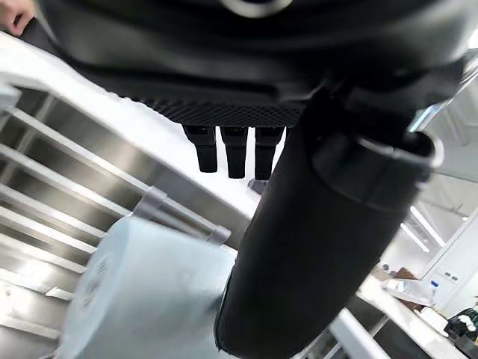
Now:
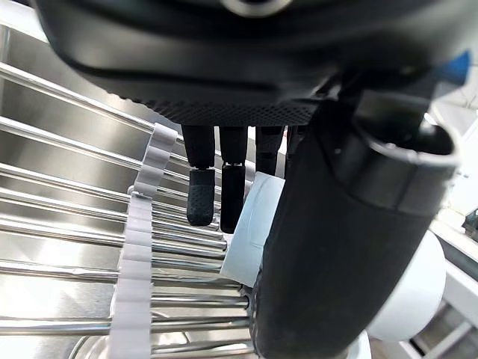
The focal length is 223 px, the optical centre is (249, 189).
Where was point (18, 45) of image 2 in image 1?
[60, 113]
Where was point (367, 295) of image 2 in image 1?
on the gripper
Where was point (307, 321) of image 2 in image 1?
on the gripper
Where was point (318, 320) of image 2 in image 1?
on the gripper
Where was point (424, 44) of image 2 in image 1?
on the gripper
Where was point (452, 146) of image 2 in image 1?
on the gripper
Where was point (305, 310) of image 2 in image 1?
on the gripper
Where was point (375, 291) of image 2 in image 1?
on the gripper
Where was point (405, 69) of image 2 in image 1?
on the gripper
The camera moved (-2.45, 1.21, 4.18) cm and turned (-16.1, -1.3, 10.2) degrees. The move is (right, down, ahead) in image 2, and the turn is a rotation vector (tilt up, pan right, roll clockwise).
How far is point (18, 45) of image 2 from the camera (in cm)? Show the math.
In image 1: (60, 113)
Lens distortion: too large to triangulate
Depth by eye ≈ 20.2 cm
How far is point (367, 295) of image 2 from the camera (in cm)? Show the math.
In image 1: it moves with the camera, so can't triangulate
Depth by eye ≈ 6.2 cm
